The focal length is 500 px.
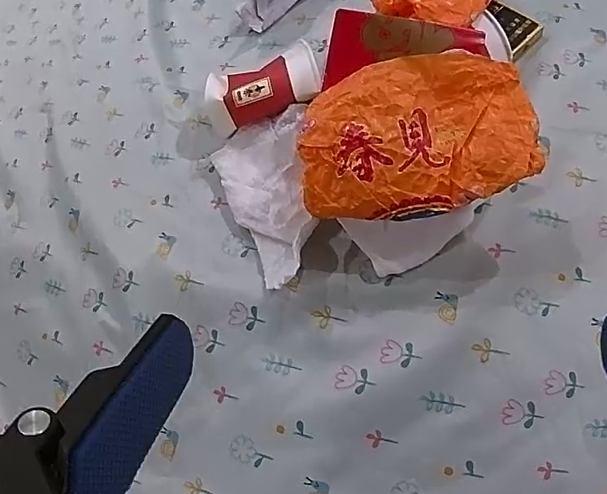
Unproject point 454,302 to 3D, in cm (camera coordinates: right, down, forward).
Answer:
(8.8, 3.4, 28.6)

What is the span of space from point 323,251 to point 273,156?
7.2 cm

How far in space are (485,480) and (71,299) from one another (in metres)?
0.302

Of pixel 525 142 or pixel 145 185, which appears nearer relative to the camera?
pixel 525 142

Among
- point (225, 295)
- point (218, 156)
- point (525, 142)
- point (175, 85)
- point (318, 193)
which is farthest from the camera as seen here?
point (175, 85)

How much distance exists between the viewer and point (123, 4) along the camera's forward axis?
493 mm

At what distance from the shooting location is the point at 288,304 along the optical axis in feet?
1.018

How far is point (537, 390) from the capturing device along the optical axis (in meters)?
0.254

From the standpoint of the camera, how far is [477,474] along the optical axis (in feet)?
0.801

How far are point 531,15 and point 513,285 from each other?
246 millimetres

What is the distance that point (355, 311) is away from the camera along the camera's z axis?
29.9 cm

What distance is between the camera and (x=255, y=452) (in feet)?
0.915

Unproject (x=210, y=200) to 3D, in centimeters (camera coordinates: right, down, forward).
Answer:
(-6.8, -3.2, 36.0)

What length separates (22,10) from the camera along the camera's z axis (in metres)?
0.560

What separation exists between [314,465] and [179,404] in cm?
9.2

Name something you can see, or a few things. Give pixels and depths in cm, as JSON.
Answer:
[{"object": "tabletop", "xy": [9, 159], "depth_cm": 43.3}, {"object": "white bowl", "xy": [416, 241], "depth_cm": 29.3}, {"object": "larger", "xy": [420, 146], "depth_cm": 25.7}]

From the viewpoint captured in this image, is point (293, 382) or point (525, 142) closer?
point (525, 142)

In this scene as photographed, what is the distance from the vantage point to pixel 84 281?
0.352 m
